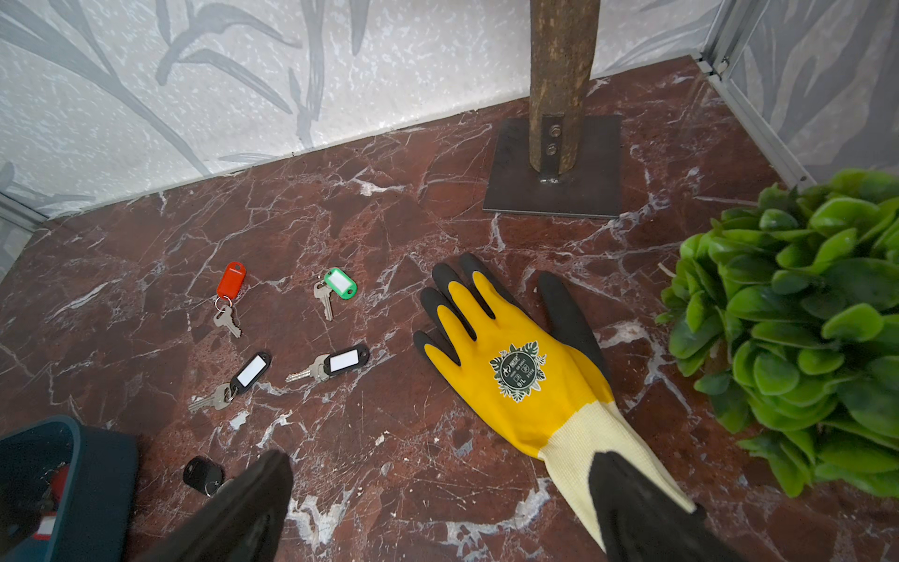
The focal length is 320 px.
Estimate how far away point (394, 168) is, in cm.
43.7
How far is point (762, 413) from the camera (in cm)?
15.0
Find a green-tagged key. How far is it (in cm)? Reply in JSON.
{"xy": [338, 279], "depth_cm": 37.2}
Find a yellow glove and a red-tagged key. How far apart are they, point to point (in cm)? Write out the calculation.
Yellow glove: at (532, 383), depth ≈ 25.2 cm
Red-tagged key: at (235, 272), depth ≈ 40.4 cm
Difference in the image plane ≈ 34.5 cm
Depth difference = 40.4 − 25.2 = 15.2 cm
Straight-line distance = √(difference in the image plane² + depth difference²) = √(34.5² + 15.2²) = 37.7 cm
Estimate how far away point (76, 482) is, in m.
0.265
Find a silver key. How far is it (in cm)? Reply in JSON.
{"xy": [223, 319], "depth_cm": 38.7}
